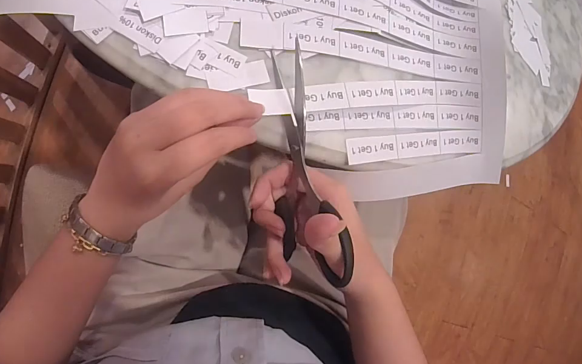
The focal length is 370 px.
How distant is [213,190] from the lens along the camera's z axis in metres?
0.350

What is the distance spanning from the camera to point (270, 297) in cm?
31.4

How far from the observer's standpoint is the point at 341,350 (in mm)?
330

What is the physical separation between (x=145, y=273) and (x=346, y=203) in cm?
19.1

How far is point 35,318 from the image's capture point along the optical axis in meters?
0.193

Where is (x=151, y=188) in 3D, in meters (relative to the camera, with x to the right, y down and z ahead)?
(-0.070, 0.003, 0.179)

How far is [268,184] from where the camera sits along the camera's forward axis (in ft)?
0.806

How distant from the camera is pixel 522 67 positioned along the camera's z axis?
303mm

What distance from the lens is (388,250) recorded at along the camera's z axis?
1.293 ft

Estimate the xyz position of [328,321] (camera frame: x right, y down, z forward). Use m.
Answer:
(0.040, 0.132, 0.345)

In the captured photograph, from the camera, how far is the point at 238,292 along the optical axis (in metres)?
0.301

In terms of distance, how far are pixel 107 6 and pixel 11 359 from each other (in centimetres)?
26.2

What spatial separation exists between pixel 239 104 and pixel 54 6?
164mm

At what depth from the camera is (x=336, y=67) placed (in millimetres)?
254

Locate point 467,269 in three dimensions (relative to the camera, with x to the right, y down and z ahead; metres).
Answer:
(0.613, 0.266, 1.144)
